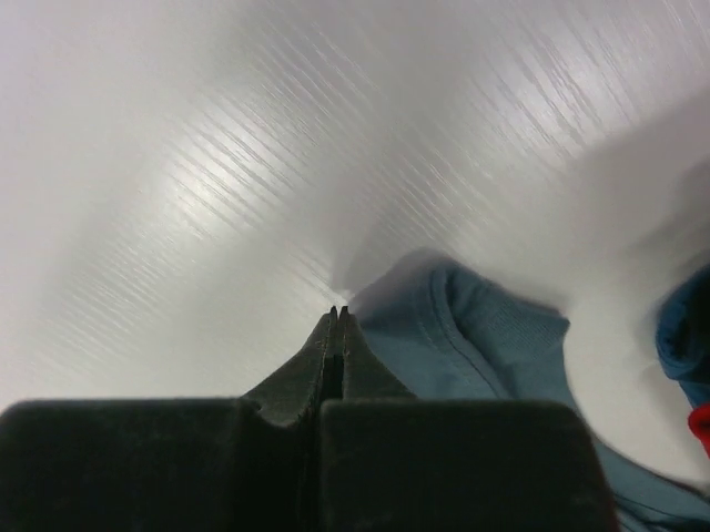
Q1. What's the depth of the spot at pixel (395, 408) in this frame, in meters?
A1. Approximately 0.034 meters.

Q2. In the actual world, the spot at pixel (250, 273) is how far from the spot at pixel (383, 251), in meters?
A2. Approximately 0.049 meters.

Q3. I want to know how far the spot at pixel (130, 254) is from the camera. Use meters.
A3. Approximately 0.155 meters.

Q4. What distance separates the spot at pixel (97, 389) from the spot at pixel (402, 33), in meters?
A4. Approximately 0.190 meters.

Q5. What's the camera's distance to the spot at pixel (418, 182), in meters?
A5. Approximately 0.137 meters.

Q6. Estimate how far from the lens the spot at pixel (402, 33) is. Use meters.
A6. Approximately 0.115 meters.

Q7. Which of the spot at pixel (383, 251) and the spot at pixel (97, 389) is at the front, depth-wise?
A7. The spot at pixel (383, 251).

